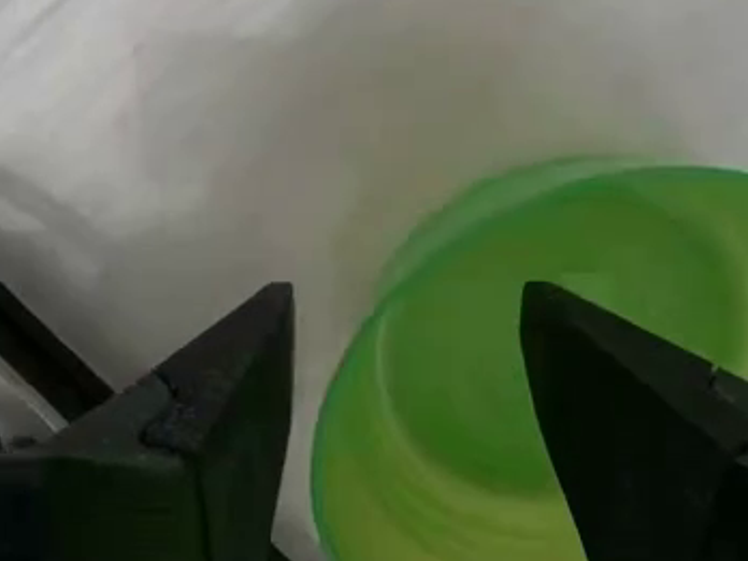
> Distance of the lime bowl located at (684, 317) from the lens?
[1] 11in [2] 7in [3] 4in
2
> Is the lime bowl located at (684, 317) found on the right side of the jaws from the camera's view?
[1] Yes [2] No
1
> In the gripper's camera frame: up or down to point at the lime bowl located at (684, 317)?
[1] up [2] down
2
